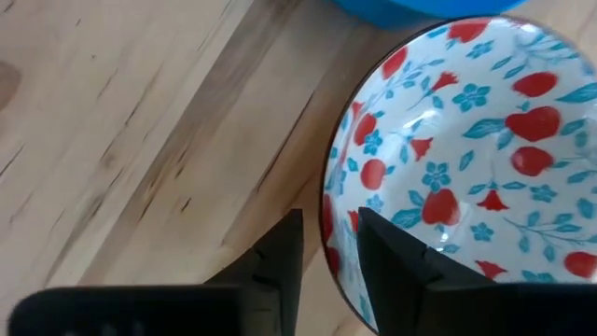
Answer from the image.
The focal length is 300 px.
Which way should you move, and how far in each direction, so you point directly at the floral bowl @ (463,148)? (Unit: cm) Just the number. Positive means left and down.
(-6.9, -1.3)
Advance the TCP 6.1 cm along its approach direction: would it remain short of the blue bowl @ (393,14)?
Nope.
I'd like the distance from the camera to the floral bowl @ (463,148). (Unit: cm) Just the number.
14.9
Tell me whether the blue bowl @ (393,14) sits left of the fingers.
Nope.
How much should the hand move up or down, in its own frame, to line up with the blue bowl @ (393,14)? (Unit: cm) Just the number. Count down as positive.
-7.2
